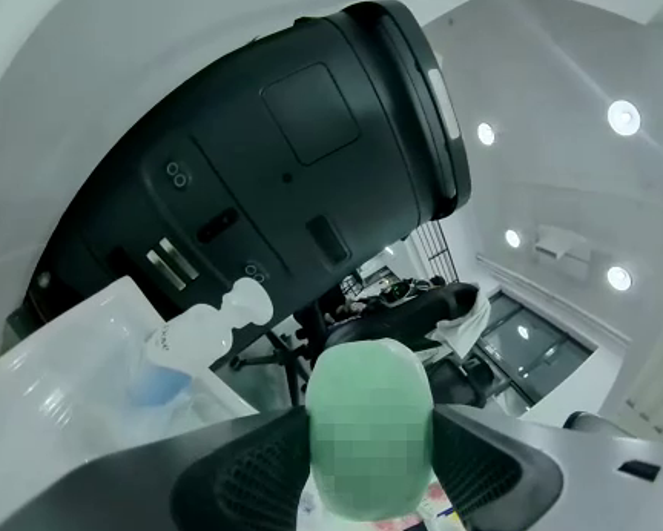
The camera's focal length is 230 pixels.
### The surface at (471,289) — depth?
about 2.8ft

### I'd like the distance from the camera to the surface at (513,166).
about 12.4ft

### Taking depth into account, what's the distance between the soap near (370,416) and the surface at (195,115)?
about 1.6ft

### I want to know how far the surface at (200,221) is from the camera.
about 1.3ft

